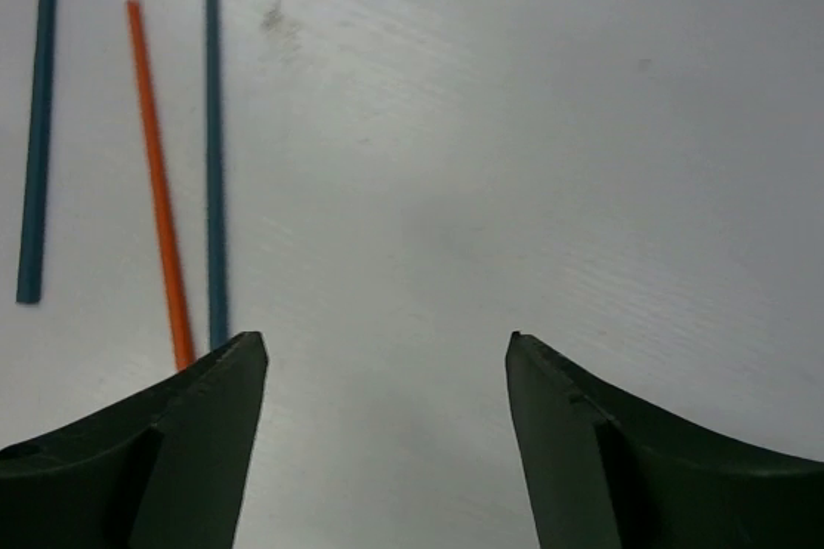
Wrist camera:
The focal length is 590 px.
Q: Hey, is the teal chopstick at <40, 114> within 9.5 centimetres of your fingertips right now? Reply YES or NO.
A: NO.
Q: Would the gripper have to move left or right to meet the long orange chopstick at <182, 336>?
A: Left.
